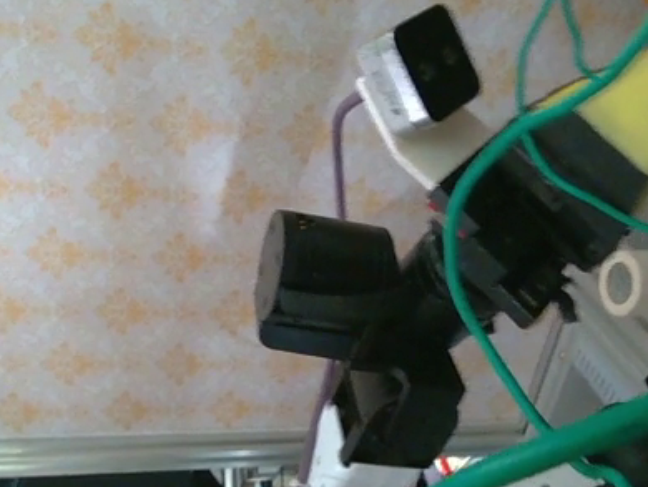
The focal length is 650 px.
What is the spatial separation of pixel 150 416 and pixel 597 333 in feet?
1.769

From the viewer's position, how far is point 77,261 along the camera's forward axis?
26.75 inches

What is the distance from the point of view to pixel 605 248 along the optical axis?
0.810 ft

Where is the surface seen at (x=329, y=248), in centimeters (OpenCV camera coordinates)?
(0.3, 0.3, 31.1)

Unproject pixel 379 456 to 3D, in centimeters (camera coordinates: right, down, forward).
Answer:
(3.2, 12.4, 36.9)

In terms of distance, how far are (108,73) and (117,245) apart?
172mm

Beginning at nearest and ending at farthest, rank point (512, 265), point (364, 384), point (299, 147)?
point (512, 265) → point (364, 384) → point (299, 147)

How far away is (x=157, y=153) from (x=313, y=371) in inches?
12.66

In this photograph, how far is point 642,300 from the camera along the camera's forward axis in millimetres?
608

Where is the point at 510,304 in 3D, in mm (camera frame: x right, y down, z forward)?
(75, 25, 256)

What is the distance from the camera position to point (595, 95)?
22.0cm

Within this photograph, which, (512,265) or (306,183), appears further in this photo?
(306,183)

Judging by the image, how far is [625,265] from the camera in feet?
2.062

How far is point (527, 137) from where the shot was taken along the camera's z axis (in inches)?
9.50

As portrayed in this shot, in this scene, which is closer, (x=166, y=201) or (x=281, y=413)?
(x=166, y=201)

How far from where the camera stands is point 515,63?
0.652 m

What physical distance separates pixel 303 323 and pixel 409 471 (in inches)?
5.08

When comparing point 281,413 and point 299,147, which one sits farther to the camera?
point 281,413

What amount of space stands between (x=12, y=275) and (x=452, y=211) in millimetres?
563

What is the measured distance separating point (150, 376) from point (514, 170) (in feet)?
1.975

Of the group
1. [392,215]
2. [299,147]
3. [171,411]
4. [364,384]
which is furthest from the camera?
[171,411]

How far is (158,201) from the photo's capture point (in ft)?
2.175

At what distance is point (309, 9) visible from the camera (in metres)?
0.601
